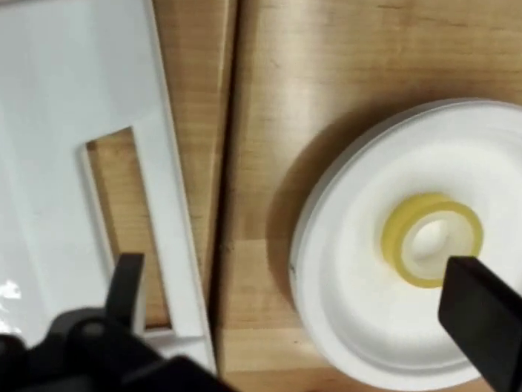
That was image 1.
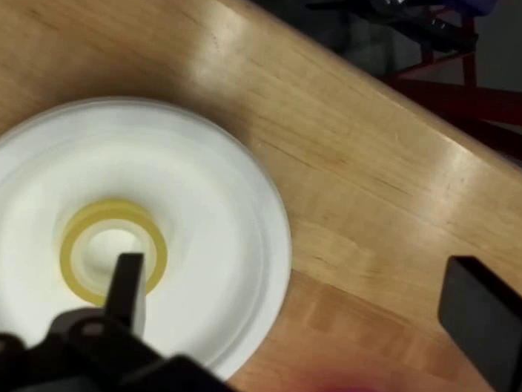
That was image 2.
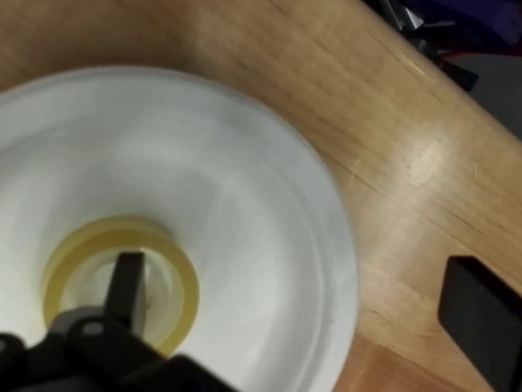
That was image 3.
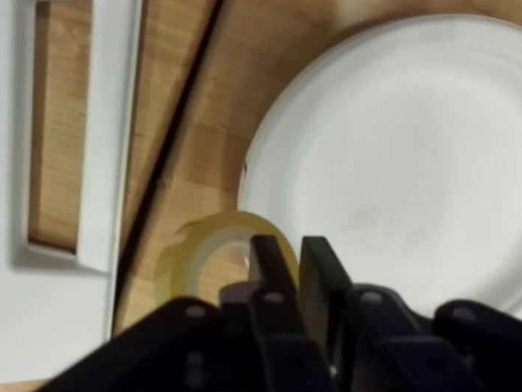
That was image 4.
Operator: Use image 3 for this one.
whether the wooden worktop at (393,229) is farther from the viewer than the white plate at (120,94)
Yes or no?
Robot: Yes.
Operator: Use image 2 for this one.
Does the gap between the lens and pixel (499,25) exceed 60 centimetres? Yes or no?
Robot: Yes.
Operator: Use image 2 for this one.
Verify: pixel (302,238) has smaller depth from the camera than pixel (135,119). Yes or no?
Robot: No.
